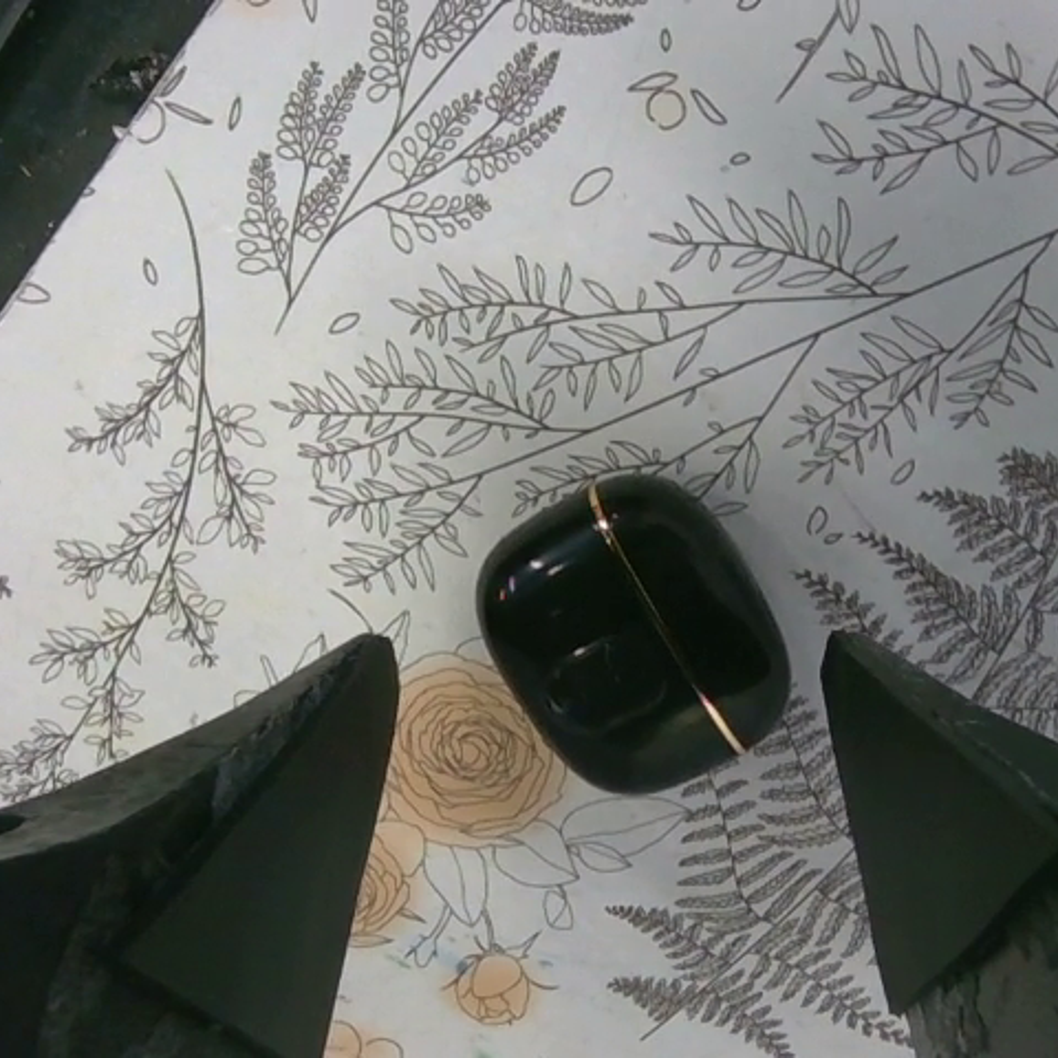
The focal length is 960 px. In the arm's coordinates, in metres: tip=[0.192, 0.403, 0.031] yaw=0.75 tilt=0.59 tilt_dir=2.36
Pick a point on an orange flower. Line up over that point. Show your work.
Orange flower: at (477, 772)
Going straight down, the gripper lands at: (608, 647)
Error right in the picture: about -0.027 m
Error up in the picture: about -0.036 m
Picture right, in the arm's axes = (cos(yaw), sin(yaw)) = (cos(0.75), sin(0.75)) = (0.732, 0.682)
Picture up, in the arm's axes = (-sin(yaw), cos(yaw)) = (-0.682, 0.732)
Move = error right * picture right + error up * picture up = -0.027 * (0.732, 0.682) + (-0.036) * (-0.682, 0.732) = (0.005, -0.045) m
Target = tip + move = (0.192, 0.403) + (0.005, -0.045) = (0.197, 0.358) m
Distance to move = sqrt(0.005^2 + (-0.045)^2) = 0.045 m
Lined up before the move (within 0.02 m)? 0.045 >= 0.02, so no
